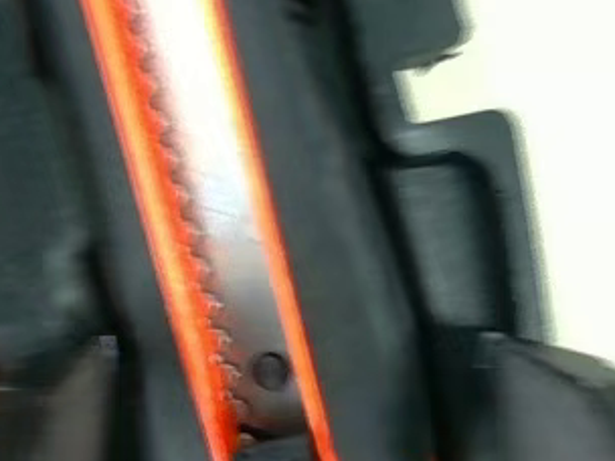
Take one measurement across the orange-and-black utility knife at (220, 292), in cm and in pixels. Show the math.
Physical size ≈ 3.4 cm
Edge pixels: (122, 316), (388, 254)
Size in pixels = √((388 − 122)² + (316 − 254)²) = 273 px
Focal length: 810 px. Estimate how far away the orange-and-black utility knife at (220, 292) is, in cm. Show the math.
Distance from the camera = focal length × physical size / size in pixels = 810 × 3.4 / 273 = 10.1 cm
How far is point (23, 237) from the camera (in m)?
0.095
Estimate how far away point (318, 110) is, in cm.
9.5
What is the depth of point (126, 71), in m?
0.098
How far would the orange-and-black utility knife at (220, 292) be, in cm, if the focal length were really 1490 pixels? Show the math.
Distance from the camera = focal length × physical size / size in pixels = 1490 × 3.4 / 273 = 18.6 cm
